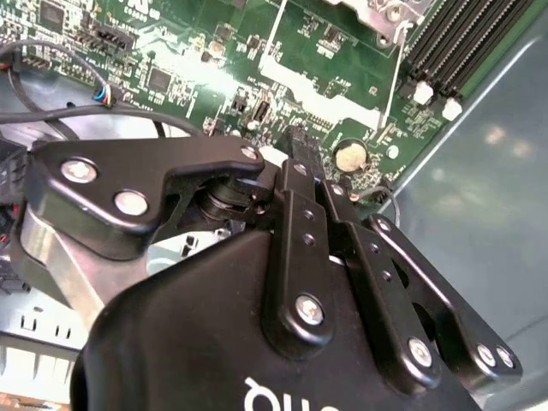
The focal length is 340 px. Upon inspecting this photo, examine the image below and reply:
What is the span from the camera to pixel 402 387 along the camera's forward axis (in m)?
0.068

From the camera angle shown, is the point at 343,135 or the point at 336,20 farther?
the point at 343,135

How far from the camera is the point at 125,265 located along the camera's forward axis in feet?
0.244

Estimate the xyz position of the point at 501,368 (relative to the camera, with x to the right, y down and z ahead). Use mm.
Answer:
(60, 43, 87)

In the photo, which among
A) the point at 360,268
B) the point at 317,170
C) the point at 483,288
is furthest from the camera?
the point at 483,288

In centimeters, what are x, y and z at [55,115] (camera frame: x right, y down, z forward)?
(-12.0, -4.9, 18.6)

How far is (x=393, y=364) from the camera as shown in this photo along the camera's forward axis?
2.72 inches

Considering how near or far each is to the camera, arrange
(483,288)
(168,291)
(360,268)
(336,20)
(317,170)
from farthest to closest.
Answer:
(483,288), (336,20), (317,170), (360,268), (168,291)

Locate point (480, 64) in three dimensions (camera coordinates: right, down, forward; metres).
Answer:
(0.115, -0.077, 0.184)

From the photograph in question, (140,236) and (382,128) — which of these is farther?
(382,128)

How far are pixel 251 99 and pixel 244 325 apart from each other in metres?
0.159

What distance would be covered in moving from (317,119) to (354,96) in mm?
26

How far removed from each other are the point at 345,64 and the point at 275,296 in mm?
158

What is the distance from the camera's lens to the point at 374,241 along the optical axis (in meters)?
0.104

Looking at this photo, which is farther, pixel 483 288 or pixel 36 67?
pixel 483 288

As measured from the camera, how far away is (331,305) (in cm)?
7.2

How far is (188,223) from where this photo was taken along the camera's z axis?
11.0 cm

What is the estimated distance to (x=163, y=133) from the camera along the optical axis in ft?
0.714

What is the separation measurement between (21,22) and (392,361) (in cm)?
22.6

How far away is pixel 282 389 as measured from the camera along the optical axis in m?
0.058

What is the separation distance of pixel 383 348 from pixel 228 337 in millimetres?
35

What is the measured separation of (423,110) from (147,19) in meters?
0.163

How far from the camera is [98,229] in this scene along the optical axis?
0.223 feet
